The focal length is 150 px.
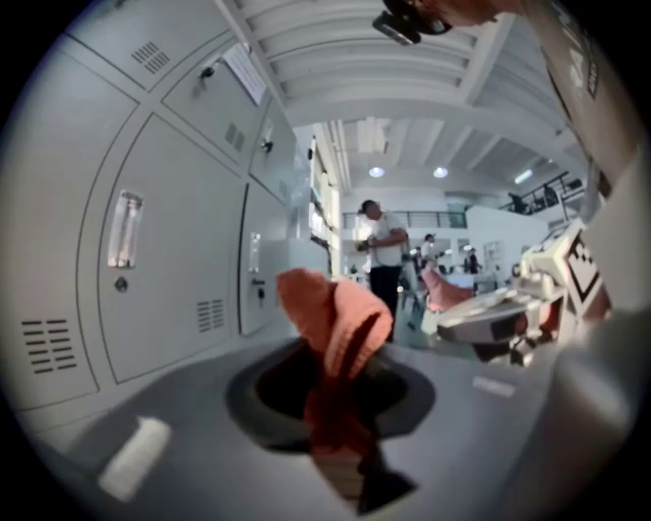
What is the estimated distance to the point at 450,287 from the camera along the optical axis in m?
1.84

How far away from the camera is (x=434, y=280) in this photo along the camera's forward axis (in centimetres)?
195.4

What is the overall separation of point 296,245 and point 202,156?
507 mm

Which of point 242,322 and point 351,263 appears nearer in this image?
point 242,322

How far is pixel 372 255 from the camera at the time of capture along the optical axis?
1743 mm

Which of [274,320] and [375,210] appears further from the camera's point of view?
[375,210]

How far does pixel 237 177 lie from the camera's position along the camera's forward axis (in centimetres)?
34.1

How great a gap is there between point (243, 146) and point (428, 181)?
793.5cm

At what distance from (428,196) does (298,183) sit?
23.659 ft

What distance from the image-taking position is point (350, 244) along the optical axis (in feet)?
19.73

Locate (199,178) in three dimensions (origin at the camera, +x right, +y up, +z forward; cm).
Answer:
(-25.7, 16.6, 23.5)

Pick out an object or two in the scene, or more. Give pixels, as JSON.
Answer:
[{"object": "cloth", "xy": [331, 335]}, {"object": "locker doors", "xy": [153, 266]}]

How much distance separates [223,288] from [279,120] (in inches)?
27.43

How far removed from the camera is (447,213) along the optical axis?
18.552 feet

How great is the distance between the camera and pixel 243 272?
361mm

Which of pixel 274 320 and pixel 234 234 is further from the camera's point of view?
pixel 274 320

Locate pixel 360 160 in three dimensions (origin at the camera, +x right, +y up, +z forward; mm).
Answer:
(1282, 3866, 5214)

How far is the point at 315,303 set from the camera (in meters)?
0.10
